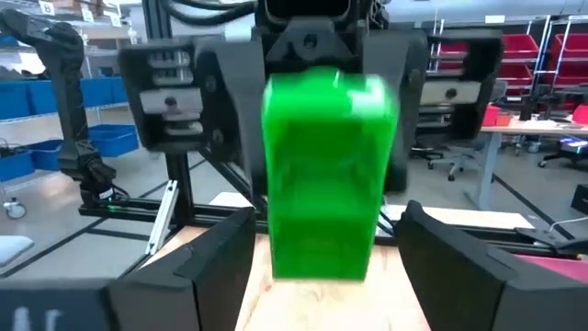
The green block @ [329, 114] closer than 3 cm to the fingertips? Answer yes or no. no
